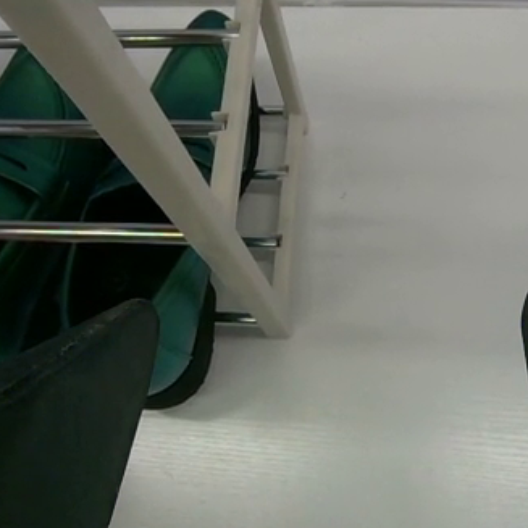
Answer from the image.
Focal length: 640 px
How far is the dark green loafer at (107, 275) laterally from where the fingertips are? Answer in a sentence.
To line the gripper up with the dark green loafer at (107, 275), it needs to move 142 millimeters left.
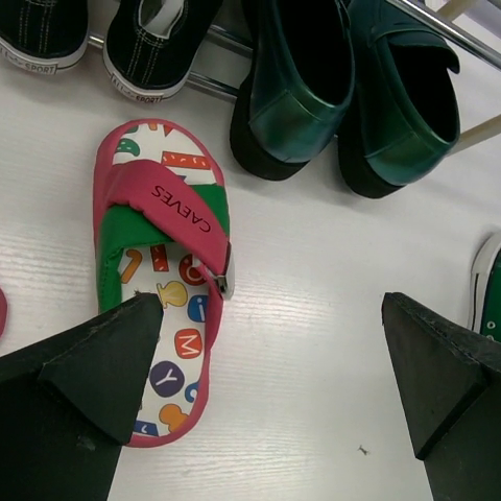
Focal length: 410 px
How far is the dark green loafer at (294, 98) laterally from where the fingertips are? Answer in a sentence.
To line the gripper up with the dark green loafer at (294, 98), it needs to move 12 millimeters right.
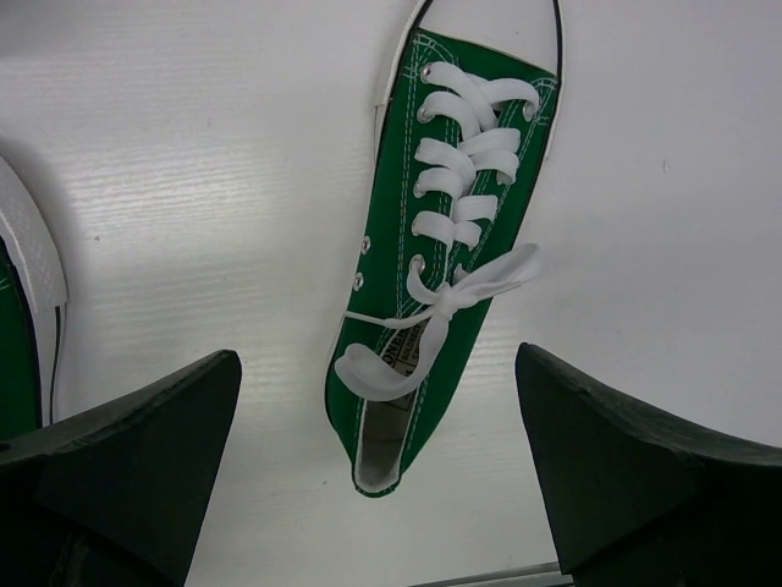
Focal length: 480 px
How far is the green canvas sneaker at (468, 98) laterally from where the fingertips are? Answer in a sentence.
To line the gripper up with the green canvas sneaker at (468, 98), it needs to move 38 millimeters right.
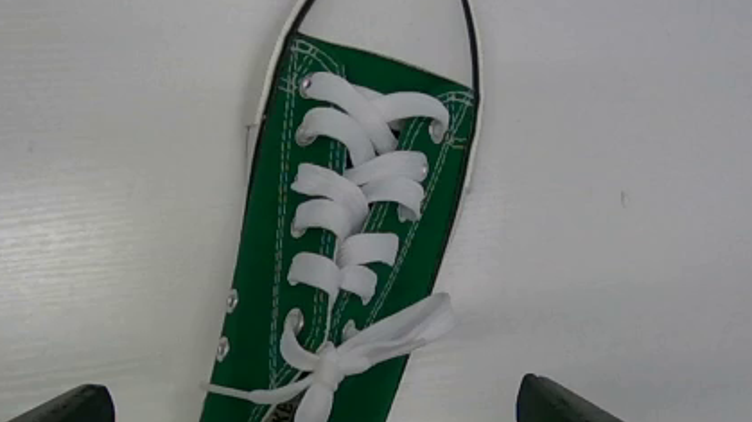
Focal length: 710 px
How far is the green canvas sneaker at (367, 114) laterally from where the fingertips are? Answer in a sentence.
To line the gripper up with the green canvas sneaker at (367, 114), it needs to move 16 millimeters right.
